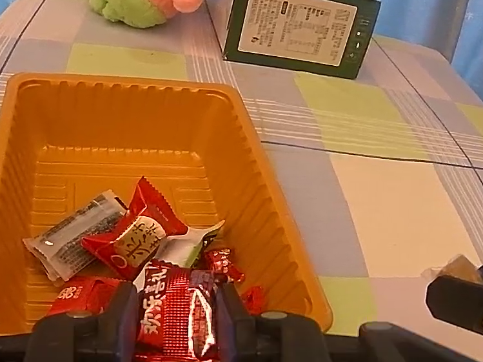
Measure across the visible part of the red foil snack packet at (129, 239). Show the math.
Real size ≈ 6.2 cm
Endpoints: (107, 263), (167, 202)
Size in the image = sqrt((167 - 107)^2 + (263 - 202)^2) = 86 px
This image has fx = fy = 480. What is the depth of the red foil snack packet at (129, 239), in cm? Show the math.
Distance from the camera = focal length * real size / size in the image = 480 * 6.2 / 86 = 34.6 cm
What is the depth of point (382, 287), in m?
0.383
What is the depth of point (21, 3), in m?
0.698
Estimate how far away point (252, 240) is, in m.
0.361
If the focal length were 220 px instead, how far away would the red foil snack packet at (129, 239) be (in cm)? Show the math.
Distance from the camera = focal length * real size / size in the image = 220 * 6.2 / 86 = 15.9 cm
